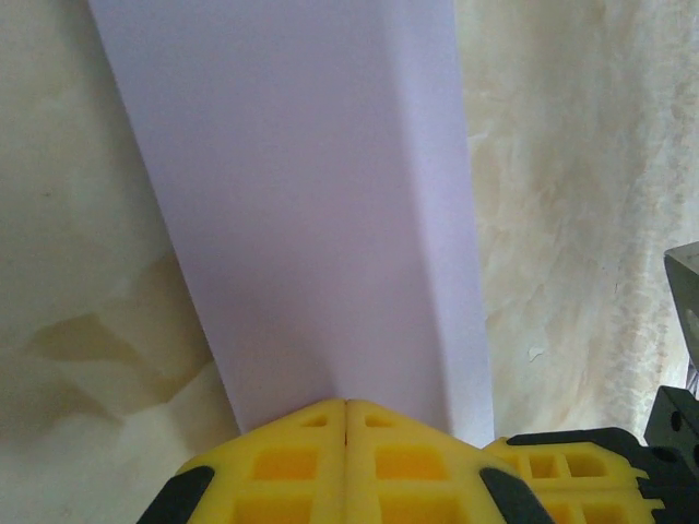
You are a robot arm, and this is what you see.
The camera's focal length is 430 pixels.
Find which of the spot at pixel 618,483 and the paper at 317,207 lies farther from the camera.
Answer: The spot at pixel 618,483 is deeper.
I'd like to know which is nearer the camera: the spot at pixel 541,149 or the spot at pixel 118,211.
Answer: the spot at pixel 118,211
Camera distance of the spot at pixel 583,259? Use m.
Answer: The depth is 0.215 meters.
How far back from the lens is the spot at pixel 129,259? Use m.
Answer: I'd say 0.070 meters.
So how far away from us is the spot at pixel 93,51 in this picture? Use m.
Answer: It's 0.063 meters away.
What's the as-the-crow-flies distance from the paper at 317,207 to the spot at pixel 129,259? Use m.
Answer: My estimate is 0.036 meters.
For this image, determine the depth of the spot at pixel 221,411. Use m.
Answer: Depth: 0.086 meters.
